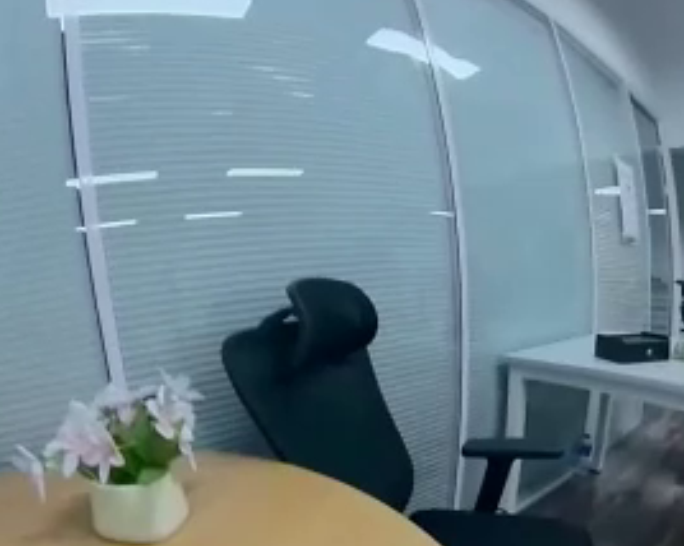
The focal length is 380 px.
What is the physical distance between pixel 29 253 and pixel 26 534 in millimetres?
566

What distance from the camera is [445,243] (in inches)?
50.89

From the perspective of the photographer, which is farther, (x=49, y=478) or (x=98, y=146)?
(x=98, y=146)

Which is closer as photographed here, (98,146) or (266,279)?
(98,146)

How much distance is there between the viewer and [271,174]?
96.7 centimetres

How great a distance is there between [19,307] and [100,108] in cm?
47.0

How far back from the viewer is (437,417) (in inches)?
48.39

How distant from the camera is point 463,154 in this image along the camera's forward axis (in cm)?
138.3

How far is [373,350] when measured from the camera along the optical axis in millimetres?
1092

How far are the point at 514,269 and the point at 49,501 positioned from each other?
1.59 meters

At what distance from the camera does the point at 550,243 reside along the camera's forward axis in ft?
5.51

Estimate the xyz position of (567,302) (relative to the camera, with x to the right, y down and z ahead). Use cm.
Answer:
(102.4, 8.3, 175.9)

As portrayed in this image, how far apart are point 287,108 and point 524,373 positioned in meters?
1.12

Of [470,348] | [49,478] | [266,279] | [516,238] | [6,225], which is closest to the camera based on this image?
[49,478]

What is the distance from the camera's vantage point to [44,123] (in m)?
0.69

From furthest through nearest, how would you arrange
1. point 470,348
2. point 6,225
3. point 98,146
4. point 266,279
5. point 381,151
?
point 470,348 > point 381,151 > point 266,279 > point 98,146 > point 6,225

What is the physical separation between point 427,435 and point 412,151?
0.87m

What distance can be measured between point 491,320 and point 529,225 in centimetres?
44.7

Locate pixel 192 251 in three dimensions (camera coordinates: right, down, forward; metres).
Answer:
(-0.325, -0.060, 0.836)

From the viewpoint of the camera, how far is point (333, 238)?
1.05m

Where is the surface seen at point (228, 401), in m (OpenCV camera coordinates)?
(-0.259, 0.294, 0.837)

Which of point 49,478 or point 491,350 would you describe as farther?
point 491,350

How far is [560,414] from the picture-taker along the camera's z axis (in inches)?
67.37
